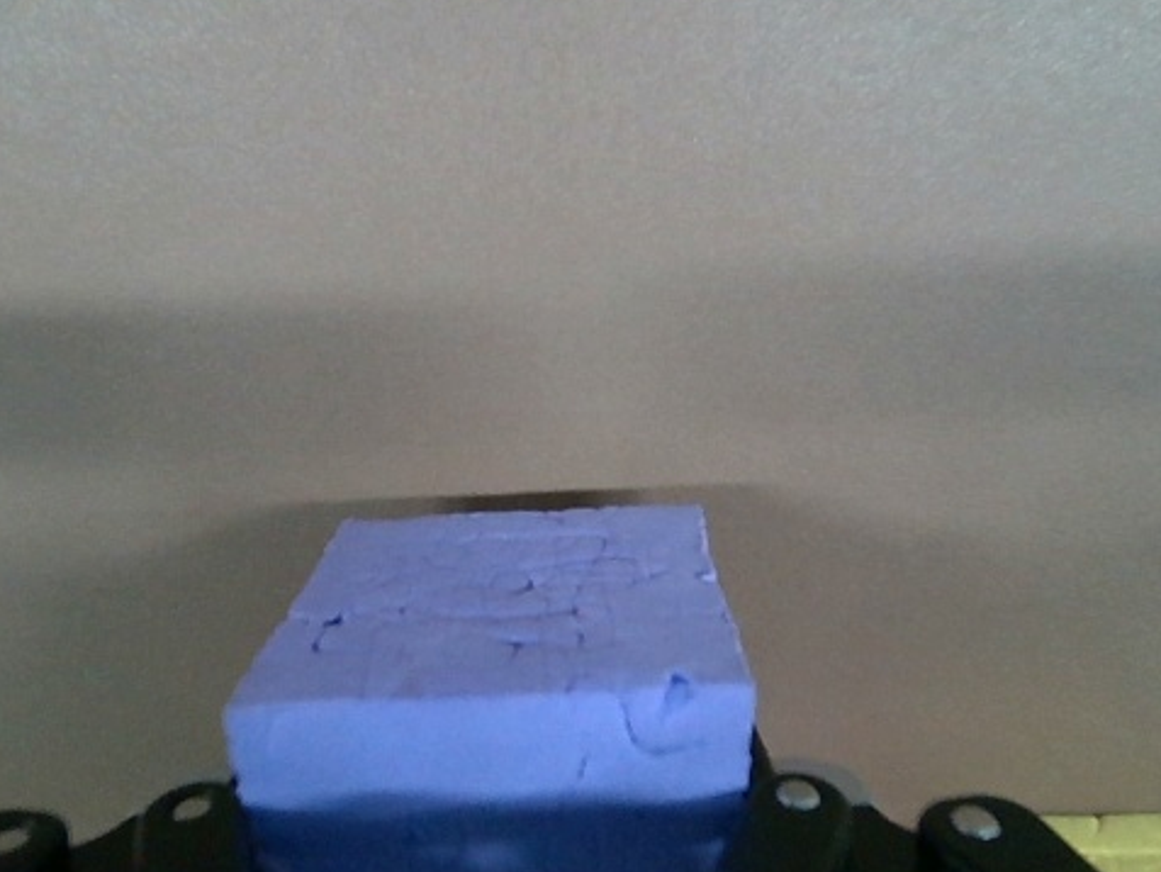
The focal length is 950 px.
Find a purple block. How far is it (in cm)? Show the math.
Location: (492, 719)
Endpoints: (230, 739), (753, 717)
Apparent span = √((753 − 230)² + (739 − 717)²) = 523 px
Physical span ≈ 6.2 cm
Depth = focal length × physical span / apparent span = 950 × 6.2 / 523 = 11.3 cm
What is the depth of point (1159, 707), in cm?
19.8
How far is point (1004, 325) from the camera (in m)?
0.183
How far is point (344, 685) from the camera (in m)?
0.114
